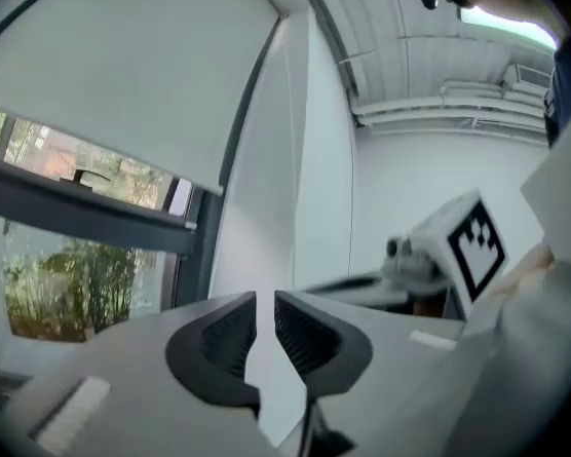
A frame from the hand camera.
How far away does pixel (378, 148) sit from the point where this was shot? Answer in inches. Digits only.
62.1
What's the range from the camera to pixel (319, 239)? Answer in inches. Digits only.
16.1
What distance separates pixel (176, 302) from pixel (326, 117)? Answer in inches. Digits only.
31.2
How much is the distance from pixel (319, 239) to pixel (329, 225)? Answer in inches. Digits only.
3.9
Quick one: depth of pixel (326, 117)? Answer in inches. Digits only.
17.9
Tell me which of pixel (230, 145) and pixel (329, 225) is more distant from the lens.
pixel (329, 225)
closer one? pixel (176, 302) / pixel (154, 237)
pixel (154, 237)
